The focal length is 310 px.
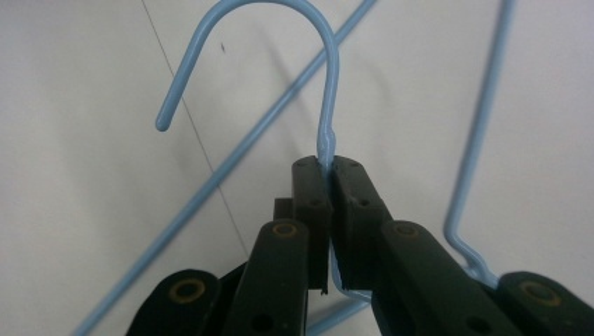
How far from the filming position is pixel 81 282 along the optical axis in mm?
134

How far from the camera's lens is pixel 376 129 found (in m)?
0.142

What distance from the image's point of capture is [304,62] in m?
0.146

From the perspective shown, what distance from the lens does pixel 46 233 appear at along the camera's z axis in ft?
0.448

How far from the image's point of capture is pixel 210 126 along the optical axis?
14.2 cm

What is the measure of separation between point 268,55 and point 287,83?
0.017m

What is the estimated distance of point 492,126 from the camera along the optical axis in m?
0.142

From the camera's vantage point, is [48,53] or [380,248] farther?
[48,53]

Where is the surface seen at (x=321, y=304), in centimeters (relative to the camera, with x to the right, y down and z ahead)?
(1.1, 6.0, 13.3)

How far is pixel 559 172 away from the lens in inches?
5.53

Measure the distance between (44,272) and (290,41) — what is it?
15.4 centimetres

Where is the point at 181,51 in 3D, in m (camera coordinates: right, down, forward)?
(-0.055, -0.056, 0.146)

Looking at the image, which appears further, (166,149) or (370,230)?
(166,149)

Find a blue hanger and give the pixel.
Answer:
[329, 86]

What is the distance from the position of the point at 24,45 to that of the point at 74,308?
0.414 ft

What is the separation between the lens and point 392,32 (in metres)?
0.147

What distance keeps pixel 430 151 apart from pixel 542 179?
53mm
